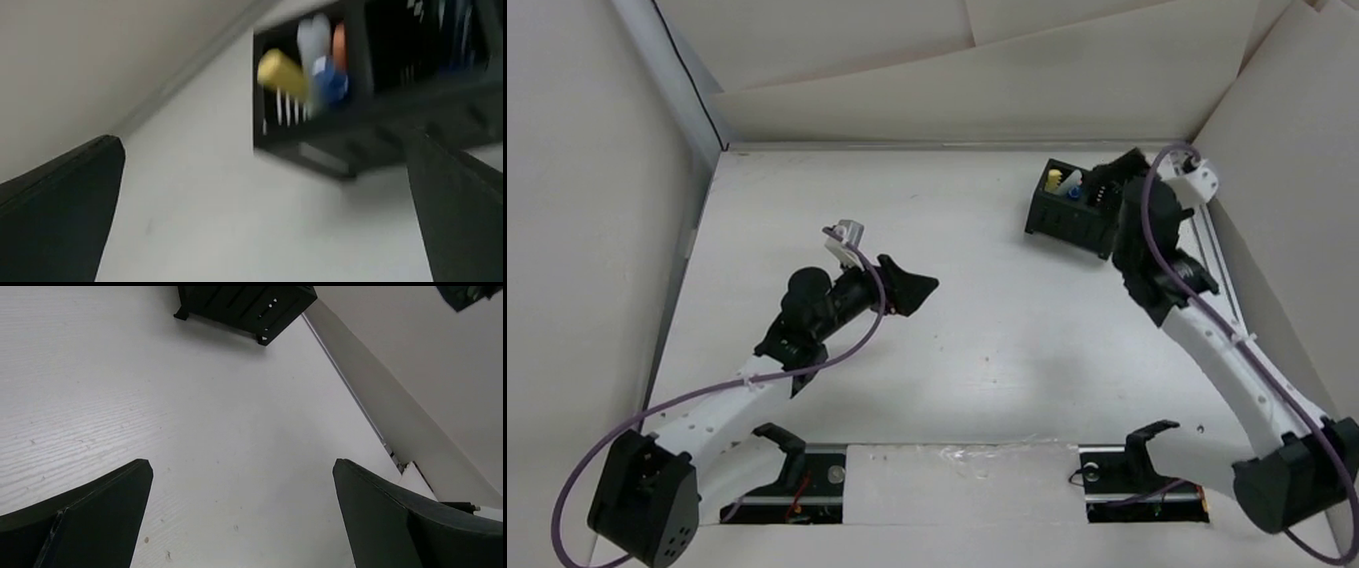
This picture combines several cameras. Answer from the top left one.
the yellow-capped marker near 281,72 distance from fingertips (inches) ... 9.0
